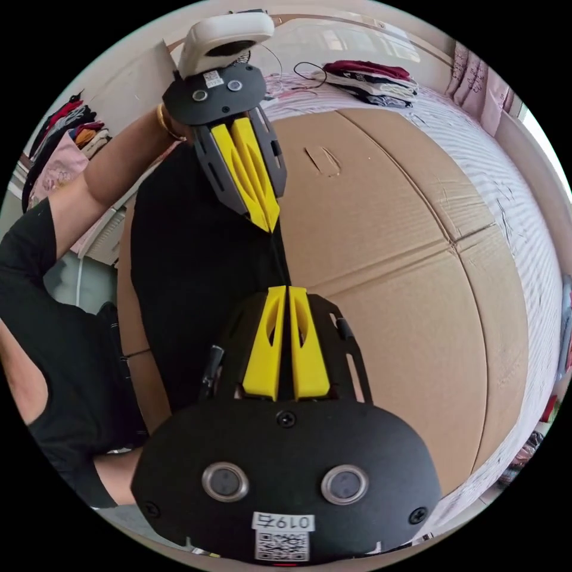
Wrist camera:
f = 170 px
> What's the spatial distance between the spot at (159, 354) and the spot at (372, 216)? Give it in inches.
20.0 inches
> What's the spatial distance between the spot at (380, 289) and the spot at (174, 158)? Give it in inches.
25.8 inches
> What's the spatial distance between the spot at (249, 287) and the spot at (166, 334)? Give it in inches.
8.0 inches
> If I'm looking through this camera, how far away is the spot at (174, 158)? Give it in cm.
35.0 centimetres
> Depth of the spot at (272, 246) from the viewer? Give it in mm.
273 millimetres
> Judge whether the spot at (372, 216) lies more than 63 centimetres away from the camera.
no
